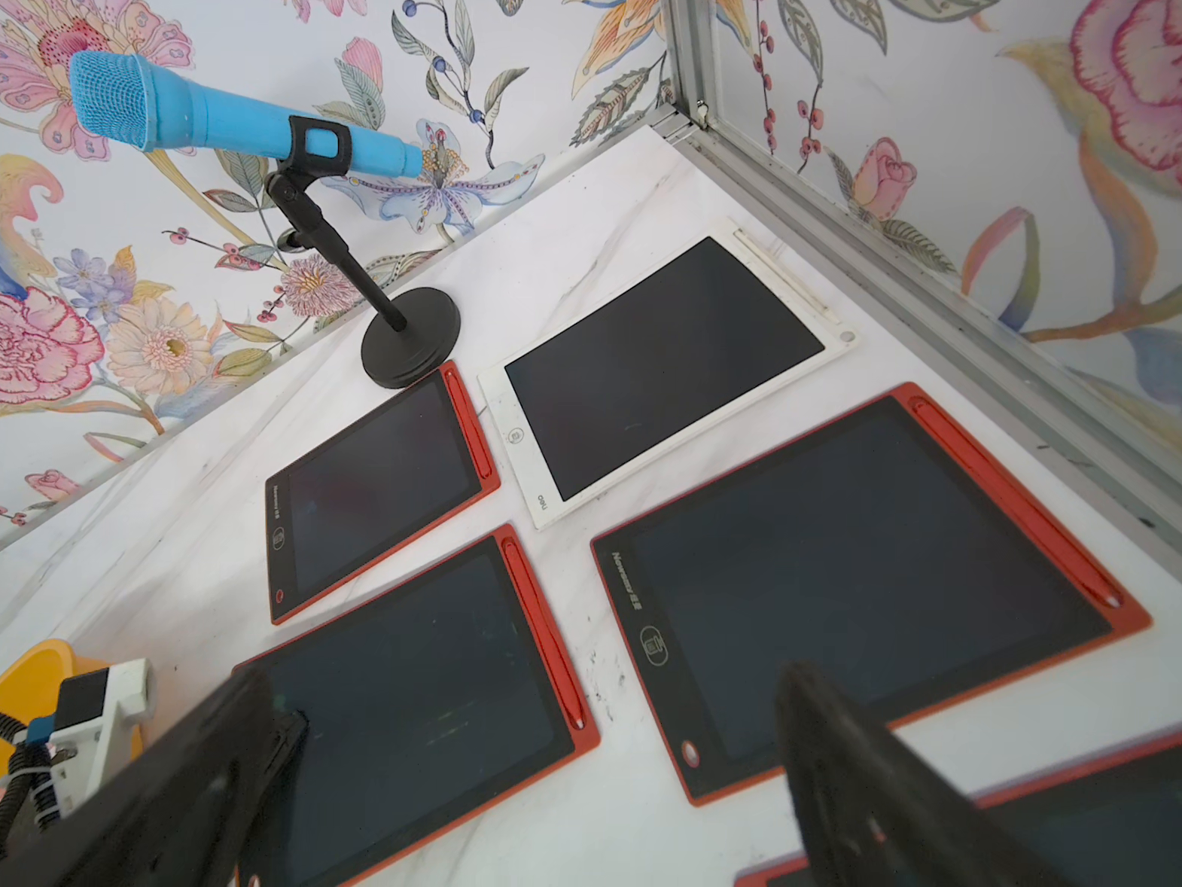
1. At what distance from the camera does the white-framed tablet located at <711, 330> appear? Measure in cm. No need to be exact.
Its depth is about 39 centimeters.
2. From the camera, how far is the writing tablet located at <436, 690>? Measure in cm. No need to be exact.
The writing tablet located at <436, 690> sits about 34 centimeters away.
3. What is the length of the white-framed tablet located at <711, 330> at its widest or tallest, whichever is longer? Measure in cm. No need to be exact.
About 26 centimeters, I think.
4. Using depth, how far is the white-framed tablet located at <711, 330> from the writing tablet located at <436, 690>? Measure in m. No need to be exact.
Close to 0.32 meters.
